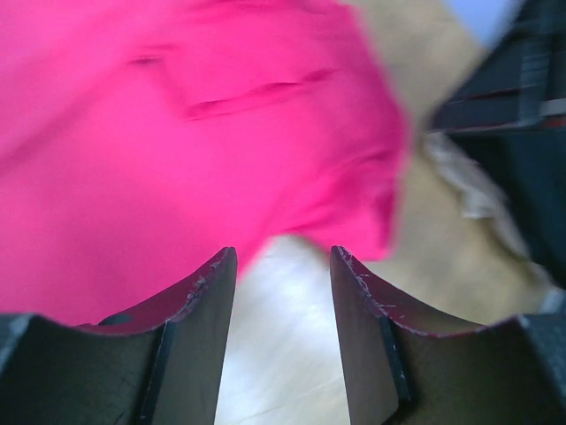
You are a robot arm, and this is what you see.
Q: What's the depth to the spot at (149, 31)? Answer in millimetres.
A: 314
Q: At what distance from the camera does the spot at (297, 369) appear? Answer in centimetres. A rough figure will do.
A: 29
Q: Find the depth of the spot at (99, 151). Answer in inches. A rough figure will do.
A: 11
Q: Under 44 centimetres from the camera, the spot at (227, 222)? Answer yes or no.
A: Yes.
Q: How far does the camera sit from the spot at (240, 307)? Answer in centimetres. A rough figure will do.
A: 28
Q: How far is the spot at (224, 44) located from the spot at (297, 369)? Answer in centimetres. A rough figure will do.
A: 31
